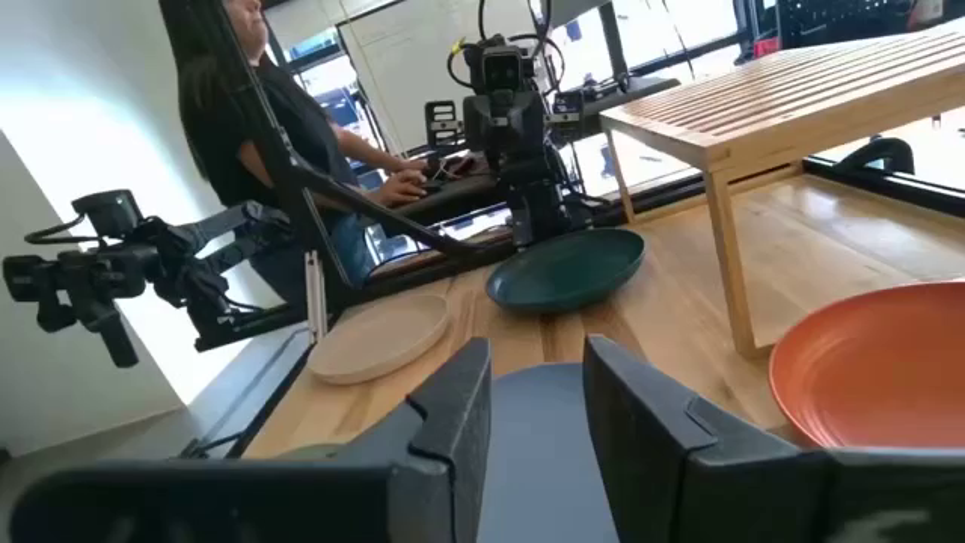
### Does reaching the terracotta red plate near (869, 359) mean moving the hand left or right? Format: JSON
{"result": "right"}

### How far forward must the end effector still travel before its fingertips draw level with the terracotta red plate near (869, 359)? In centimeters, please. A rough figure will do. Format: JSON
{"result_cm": 18}

